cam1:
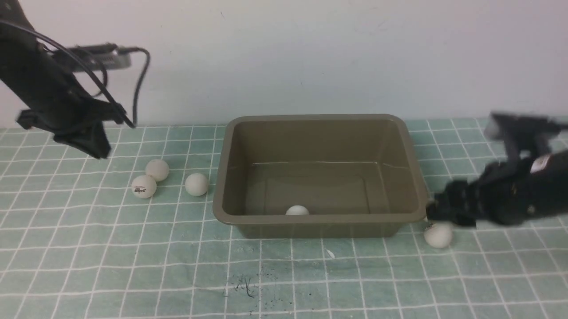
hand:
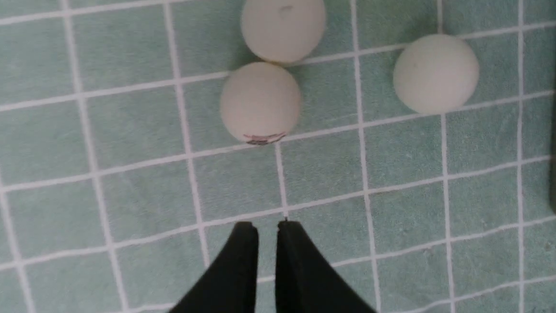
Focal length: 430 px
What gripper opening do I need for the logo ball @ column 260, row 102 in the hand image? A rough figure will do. Just about 4 cm.
